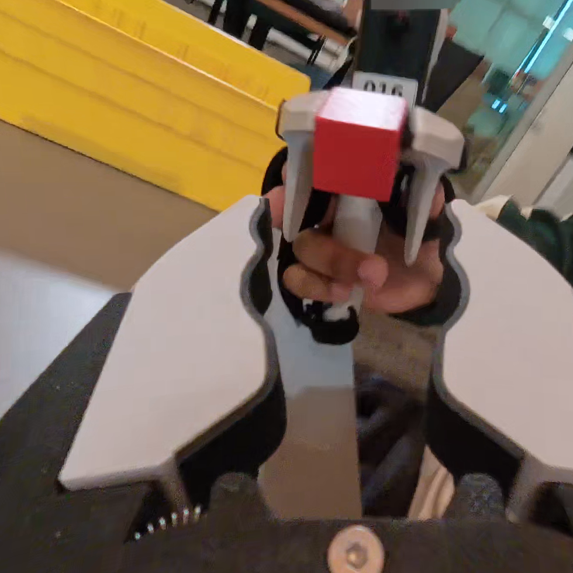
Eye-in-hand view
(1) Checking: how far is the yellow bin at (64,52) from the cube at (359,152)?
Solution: ~28.7 cm
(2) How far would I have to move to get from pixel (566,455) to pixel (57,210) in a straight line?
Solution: ~32.1 cm
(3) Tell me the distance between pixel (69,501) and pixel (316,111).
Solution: ~12.3 cm
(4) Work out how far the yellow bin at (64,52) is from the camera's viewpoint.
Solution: ~33.3 cm
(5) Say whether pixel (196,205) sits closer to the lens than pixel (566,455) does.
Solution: no
